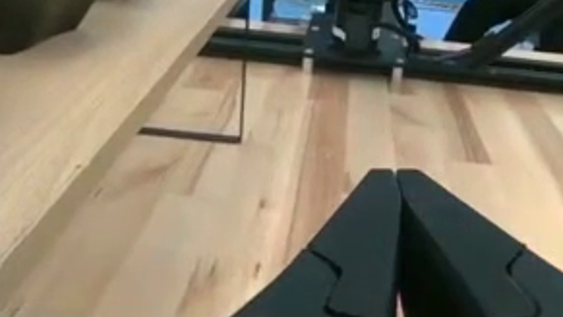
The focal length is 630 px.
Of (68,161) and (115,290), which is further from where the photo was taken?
(115,290)

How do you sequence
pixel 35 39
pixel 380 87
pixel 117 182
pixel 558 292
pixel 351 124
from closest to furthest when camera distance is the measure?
pixel 558 292 < pixel 35 39 < pixel 117 182 < pixel 351 124 < pixel 380 87

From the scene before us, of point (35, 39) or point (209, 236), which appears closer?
point (35, 39)

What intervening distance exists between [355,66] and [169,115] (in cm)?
24.0

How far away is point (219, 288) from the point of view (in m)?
0.38

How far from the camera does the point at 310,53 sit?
0.73 m

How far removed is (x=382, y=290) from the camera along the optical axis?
0.07 metres

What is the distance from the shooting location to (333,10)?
2.574 feet

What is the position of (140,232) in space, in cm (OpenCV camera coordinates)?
(-9.2, 4.8, 42.9)

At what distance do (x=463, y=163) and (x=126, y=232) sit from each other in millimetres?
291

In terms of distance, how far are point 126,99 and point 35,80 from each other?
3.9 centimetres

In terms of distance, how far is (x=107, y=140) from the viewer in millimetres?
224

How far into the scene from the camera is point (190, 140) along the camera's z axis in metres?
0.56

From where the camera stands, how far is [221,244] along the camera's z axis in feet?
1.39

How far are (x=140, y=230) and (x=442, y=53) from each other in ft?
1.56

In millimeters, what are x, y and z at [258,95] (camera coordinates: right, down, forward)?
(-23, -67, 661)

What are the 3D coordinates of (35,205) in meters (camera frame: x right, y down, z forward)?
(-0.067, 0.013, 0.182)

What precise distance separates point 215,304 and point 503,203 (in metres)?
0.25

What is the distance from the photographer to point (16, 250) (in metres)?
0.16

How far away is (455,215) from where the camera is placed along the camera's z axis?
85 millimetres

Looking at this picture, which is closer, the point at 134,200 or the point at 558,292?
the point at 558,292

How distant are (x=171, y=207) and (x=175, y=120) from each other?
5.95 inches

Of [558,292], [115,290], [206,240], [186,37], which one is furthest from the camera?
[206,240]
